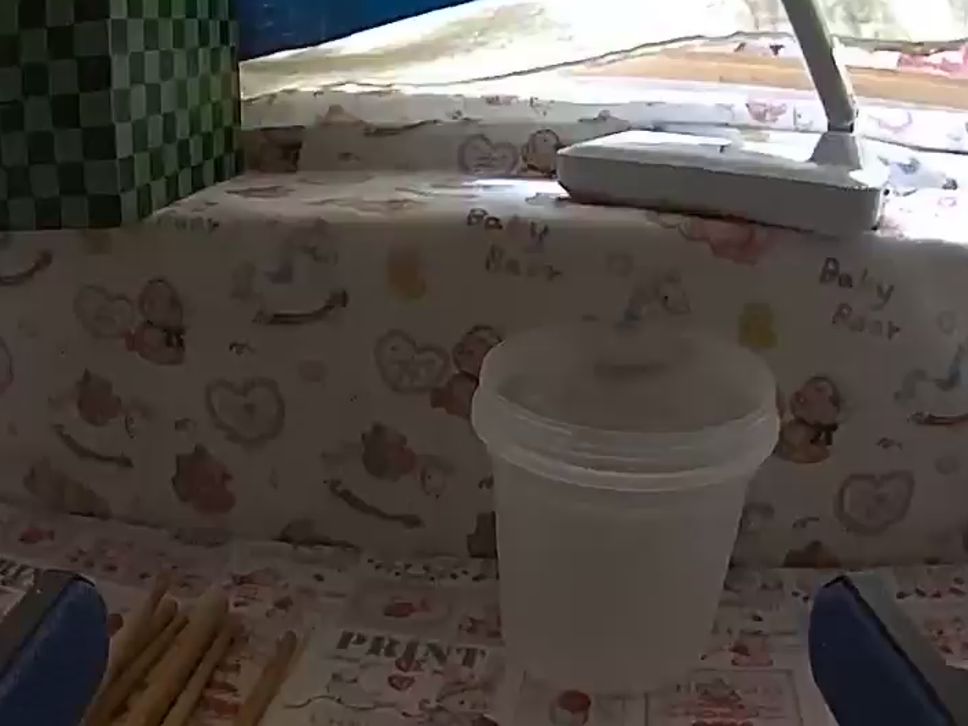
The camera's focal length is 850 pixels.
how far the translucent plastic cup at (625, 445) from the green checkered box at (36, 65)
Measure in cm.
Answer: Around 25.1 centimetres.
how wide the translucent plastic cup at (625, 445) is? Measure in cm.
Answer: Close to 7.6 centimetres.
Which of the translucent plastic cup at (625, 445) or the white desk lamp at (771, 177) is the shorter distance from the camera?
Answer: The translucent plastic cup.
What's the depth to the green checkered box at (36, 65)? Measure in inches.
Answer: Depth: 11.1 inches.
